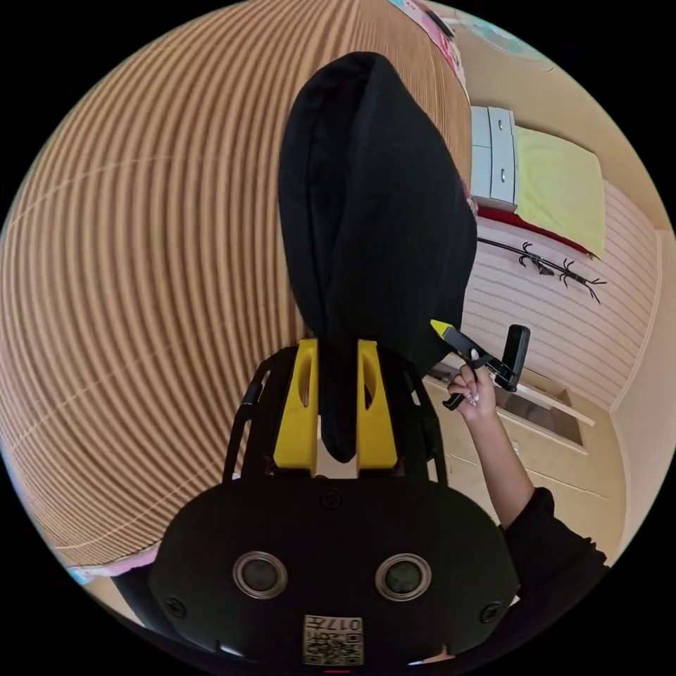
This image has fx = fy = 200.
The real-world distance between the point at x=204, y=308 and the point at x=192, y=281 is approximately 0.6 in.
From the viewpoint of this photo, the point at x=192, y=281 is 3.1 in away.
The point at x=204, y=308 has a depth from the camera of 3.5 in.
